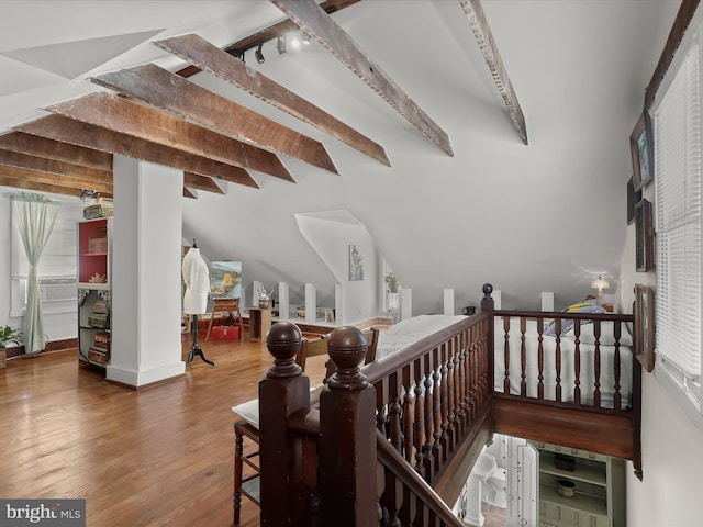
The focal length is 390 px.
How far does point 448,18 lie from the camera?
7.86ft

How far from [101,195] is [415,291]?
4906mm

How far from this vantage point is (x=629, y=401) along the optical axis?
9.29 feet

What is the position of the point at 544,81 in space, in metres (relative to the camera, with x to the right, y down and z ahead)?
(1.34, -1.26, 2.74)

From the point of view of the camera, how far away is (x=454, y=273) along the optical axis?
17.4ft

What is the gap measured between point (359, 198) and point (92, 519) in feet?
12.2

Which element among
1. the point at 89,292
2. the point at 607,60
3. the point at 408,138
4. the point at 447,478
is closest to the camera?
the point at 447,478

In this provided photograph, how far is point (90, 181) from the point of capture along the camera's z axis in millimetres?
5148

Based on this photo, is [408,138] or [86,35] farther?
[408,138]

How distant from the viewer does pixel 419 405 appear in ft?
5.56

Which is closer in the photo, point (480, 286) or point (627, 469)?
point (627, 469)

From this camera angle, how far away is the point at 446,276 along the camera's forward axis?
538cm

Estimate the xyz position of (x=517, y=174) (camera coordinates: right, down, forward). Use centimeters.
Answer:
(153, -82, 363)

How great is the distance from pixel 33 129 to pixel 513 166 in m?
3.93

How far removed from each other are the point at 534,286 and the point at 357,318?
11.2 ft

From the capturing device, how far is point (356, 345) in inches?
31.4

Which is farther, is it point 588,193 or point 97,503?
point 588,193

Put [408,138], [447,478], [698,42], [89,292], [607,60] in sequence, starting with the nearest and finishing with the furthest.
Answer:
[698,42] < [447,478] < [607,60] < [408,138] < [89,292]

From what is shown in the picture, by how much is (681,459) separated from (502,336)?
1.65 meters

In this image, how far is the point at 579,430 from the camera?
291 cm

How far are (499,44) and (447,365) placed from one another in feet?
6.72

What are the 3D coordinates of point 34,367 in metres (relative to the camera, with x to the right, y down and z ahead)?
(-3.90, 1.28, 4.86)

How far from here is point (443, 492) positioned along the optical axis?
6.58 ft
